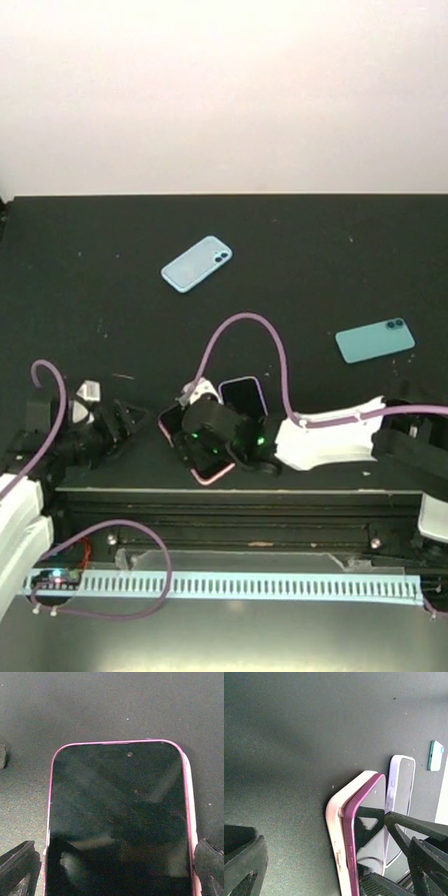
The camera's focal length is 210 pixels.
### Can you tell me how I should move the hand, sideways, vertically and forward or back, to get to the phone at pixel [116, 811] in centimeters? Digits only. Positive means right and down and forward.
[-0.1, -1.2, 1.6]

